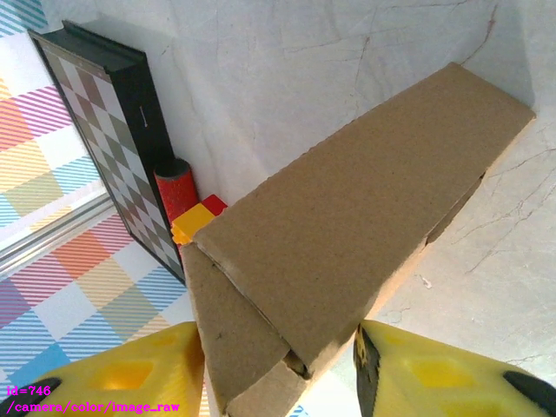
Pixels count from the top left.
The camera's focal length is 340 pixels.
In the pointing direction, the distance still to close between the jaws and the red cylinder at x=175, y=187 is 28.1 centimeters.
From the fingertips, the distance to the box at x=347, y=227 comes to 3.5 centimeters.
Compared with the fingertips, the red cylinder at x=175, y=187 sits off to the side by 11.1 centimeters to the left.
